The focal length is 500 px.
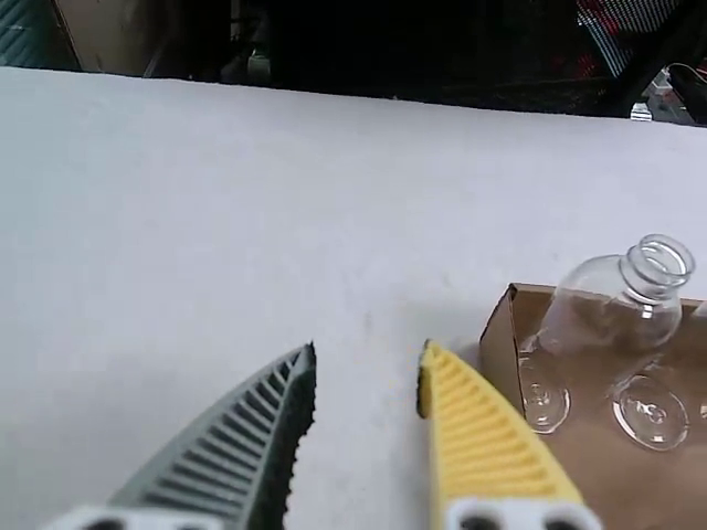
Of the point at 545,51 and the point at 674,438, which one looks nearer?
the point at 674,438

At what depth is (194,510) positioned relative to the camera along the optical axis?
7.9 cm

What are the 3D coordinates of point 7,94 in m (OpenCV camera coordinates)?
(-0.256, -0.126, 0.365)

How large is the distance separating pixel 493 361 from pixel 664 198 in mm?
215

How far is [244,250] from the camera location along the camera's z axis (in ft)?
0.967

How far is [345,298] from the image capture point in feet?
0.916

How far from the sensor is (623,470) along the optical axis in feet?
0.748

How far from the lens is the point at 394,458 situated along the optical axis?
0.226 metres

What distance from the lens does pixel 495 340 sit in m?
0.239

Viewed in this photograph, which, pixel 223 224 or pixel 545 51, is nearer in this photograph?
pixel 223 224

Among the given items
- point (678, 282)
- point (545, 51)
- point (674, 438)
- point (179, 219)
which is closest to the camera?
point (678, 282)

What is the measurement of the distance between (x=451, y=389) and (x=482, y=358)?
151mm

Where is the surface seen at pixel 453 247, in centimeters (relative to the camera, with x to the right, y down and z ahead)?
(6.1, -1.1, 31.1)

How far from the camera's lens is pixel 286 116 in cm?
37.9

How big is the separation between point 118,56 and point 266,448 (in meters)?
1.203

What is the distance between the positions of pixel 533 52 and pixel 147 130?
39.4cm

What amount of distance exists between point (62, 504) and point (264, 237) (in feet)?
0.540

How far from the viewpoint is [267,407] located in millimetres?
105

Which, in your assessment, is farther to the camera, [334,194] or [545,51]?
[545,51]

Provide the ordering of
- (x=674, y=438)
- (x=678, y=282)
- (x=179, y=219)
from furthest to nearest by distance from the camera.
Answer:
1. (x=179, y=219)
2. (x=674, y=438)
3. (x=678, y=282)

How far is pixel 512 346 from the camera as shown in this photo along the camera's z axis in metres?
0.216

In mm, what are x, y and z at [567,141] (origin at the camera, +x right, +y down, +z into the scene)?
(164, -96, 387)

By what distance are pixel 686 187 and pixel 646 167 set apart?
3.1 centimetres
